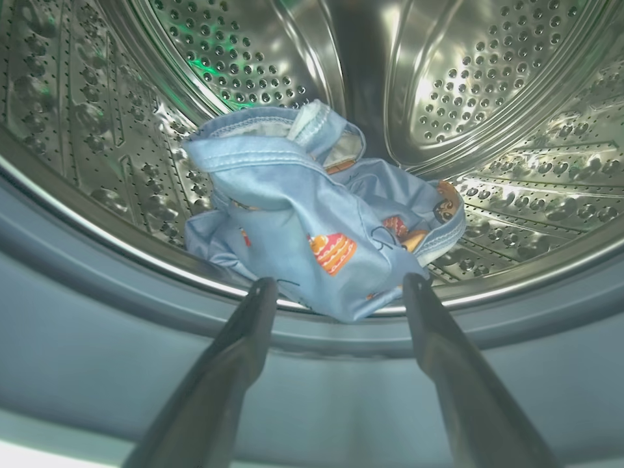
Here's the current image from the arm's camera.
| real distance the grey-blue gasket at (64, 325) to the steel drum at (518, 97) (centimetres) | 42.9 |
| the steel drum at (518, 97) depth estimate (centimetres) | 33.4 |
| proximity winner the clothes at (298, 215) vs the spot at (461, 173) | clothes at (298, 215) |
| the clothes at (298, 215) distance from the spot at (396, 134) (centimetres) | 31.7 |
